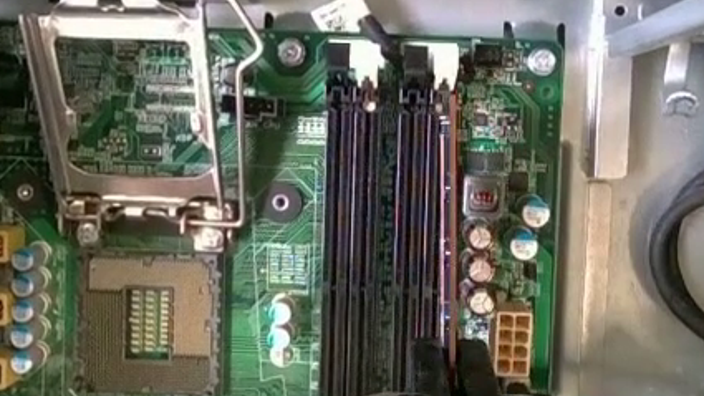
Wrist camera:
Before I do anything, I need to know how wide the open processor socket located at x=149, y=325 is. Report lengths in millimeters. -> 40 millimeters wide.
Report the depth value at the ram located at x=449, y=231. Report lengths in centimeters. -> 17.7 centimeters from the camera.
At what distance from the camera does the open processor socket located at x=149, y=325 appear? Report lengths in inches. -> Looks like 7.5 inches.
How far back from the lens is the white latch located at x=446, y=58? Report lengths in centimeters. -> Approximately 17.2 centimeters.
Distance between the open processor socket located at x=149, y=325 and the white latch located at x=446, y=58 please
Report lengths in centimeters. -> Around 11.5 centimeters.
